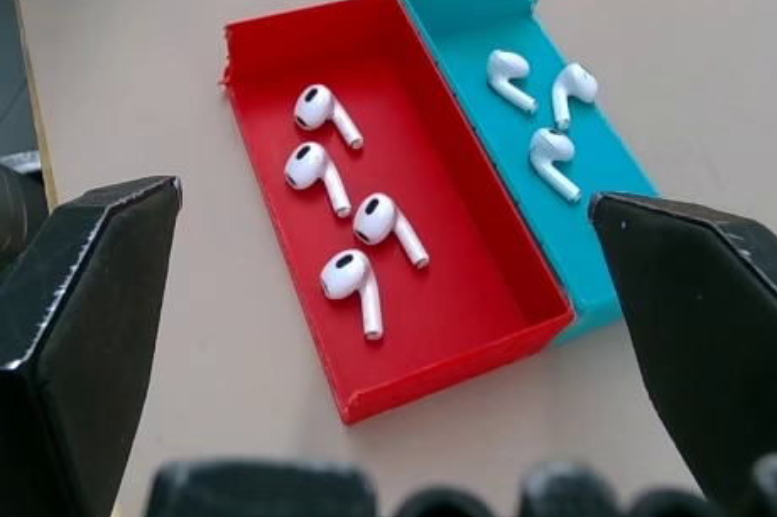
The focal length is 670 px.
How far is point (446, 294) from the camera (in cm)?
22.9
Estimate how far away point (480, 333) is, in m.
0.22
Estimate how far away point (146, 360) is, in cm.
8.3
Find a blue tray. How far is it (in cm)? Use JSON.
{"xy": [473, 16], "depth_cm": 29.9}
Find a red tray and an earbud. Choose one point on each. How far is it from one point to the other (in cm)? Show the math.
Red tray: at (489, 306), depth ≈ 22.7 cm
Earbud: at (379, 218), depth ≈ 23.3 cm
Gap across the image ≈ 4.7 cm
Depth gap = 23.3 - 22.7 = 0.6 cm
Distance = √(gap across the image² + depth gap²) = √(4.7² + 0.6²) = 4.7 cm
